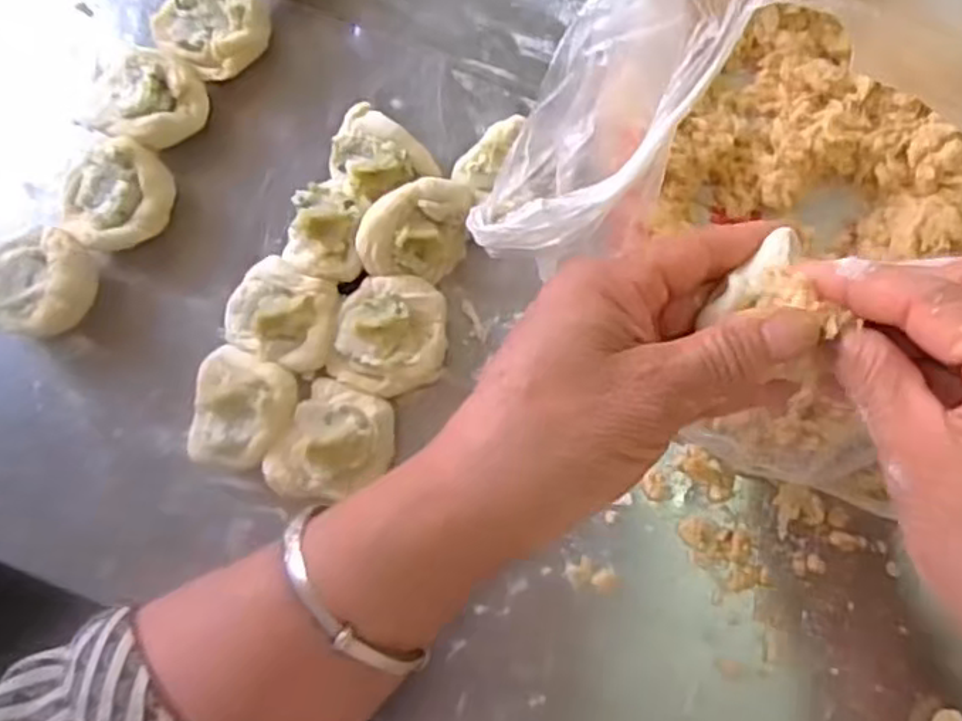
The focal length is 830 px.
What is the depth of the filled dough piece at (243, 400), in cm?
36.2
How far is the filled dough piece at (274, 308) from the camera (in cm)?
37.3
